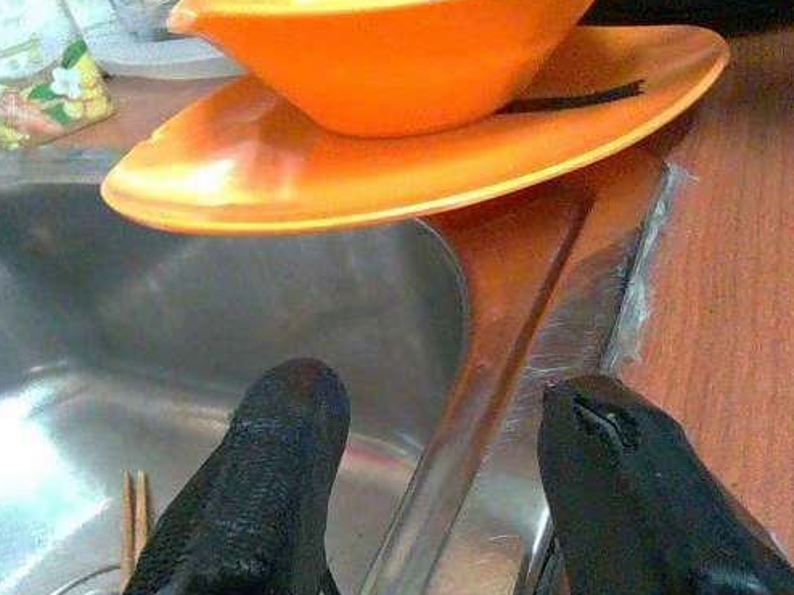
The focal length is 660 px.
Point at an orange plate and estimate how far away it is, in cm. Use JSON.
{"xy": [240, 164], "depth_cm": 25.5}
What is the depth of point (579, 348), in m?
0.155
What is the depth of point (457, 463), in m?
0.141
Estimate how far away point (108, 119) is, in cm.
41.8
